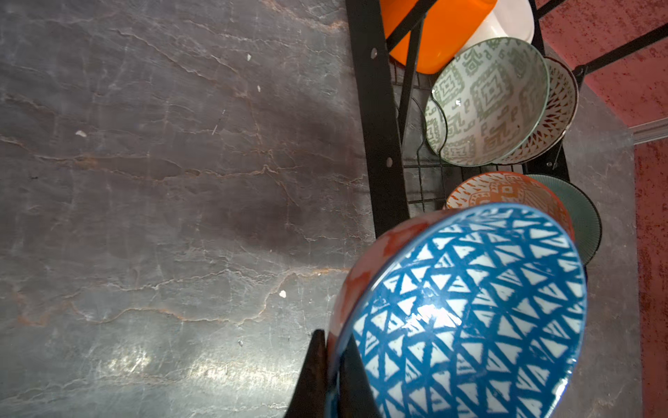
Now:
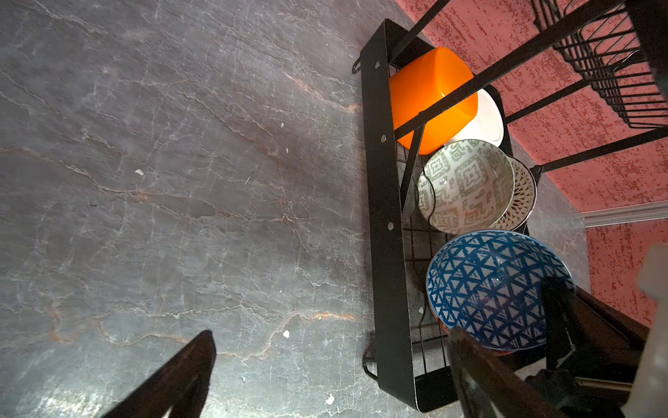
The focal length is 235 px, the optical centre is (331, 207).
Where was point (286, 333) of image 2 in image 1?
[282, 293]
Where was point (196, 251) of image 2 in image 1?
[166, 217]
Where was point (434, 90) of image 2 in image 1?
out of view
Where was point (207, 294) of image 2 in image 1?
[187, 261]
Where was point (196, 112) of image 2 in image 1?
[137, 52]
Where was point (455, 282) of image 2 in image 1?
moved
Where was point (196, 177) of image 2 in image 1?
[151, 132]
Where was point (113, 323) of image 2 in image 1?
[86, 301]
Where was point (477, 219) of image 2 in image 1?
[500, 144]
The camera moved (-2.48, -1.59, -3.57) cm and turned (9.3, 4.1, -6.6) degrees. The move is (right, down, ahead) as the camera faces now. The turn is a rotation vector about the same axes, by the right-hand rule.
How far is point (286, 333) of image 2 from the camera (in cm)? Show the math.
Same point in image 1: (282, 293)
Lens distortion: small, but non-square pixels can throw off triangulation
Estimated depth ≈ 23.1 cm
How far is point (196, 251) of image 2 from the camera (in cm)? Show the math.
Same point in image 1: (166, 217)
Lens distortion: small
Without the rotation = (166, 217) rotated by (-9.3, -4.1, 6.6) degrees = (135, 236)
Disparity in x = 135 - 196 = -61 px
Pixels from centre = 135 - 331 = -196 px
Depth = (focal length * move right - pixels from centre * move ahead) / disparity = (235 * (-2.48) - (-196) * (-3.57)) / (-61) = (-582.8 - 699.72) / (-61) = -1282.52 / (-61) = 21.0 cm
